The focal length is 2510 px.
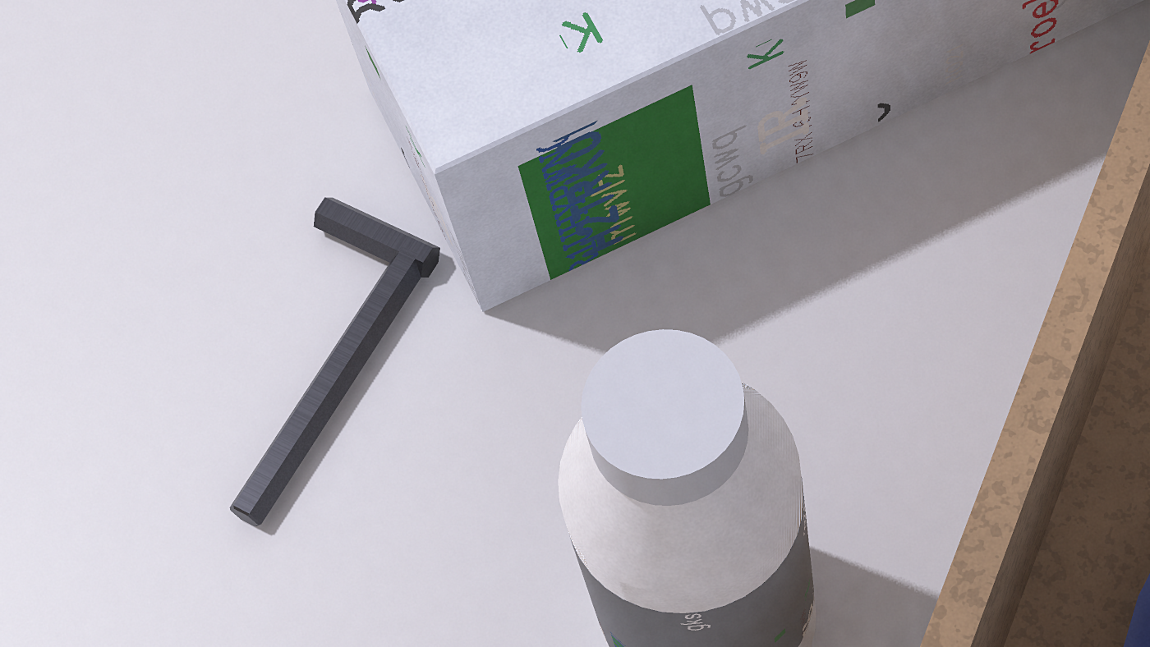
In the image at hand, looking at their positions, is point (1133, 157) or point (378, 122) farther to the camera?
point (378, 122)

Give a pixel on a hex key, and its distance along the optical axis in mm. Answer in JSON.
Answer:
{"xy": [347, 351], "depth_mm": 594}

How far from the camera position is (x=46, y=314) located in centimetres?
61.8

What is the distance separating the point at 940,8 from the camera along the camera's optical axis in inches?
22.77

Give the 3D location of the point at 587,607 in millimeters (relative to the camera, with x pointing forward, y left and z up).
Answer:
(567, -3, -64)

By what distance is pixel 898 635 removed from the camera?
55.5 centimetres

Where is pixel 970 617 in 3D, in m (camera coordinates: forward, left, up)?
(0.477, -0.075, -0.056)

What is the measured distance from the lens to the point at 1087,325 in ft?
1.64

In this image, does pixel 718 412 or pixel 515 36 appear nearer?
pixel 718 412

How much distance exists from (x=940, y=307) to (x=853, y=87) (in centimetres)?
5.6

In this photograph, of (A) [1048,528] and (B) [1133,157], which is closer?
(B) [1133,157]

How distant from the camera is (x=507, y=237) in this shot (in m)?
0.58

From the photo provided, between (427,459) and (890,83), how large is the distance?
0.14 meters

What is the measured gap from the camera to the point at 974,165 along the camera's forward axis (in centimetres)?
60.5

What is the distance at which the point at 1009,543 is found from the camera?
48.5cm

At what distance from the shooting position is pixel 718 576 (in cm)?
47.8

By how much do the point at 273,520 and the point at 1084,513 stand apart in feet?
0.61

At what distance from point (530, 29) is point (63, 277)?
145mm
